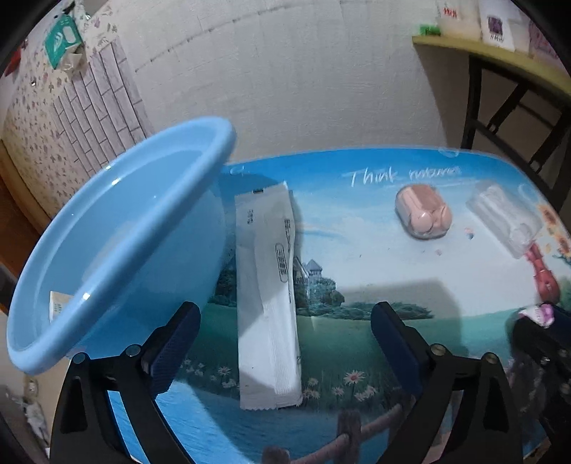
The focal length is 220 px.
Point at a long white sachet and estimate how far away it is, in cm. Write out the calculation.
Pixel: (267, 293)
Endpoints: (236, 298), (294, 295)
Size in the image = √((294 − 236)² + (298 − 295)²) = 58 px
Actual size ≈ 3.7 cm
Depth = focal length × actual size / size in the image = 220 × 3.7 / 58 = 14.0 cm
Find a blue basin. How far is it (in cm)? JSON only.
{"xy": [117, 232], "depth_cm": 21.4}
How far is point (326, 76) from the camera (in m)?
0.502
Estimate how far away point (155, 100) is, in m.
0.553
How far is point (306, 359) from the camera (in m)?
0.112
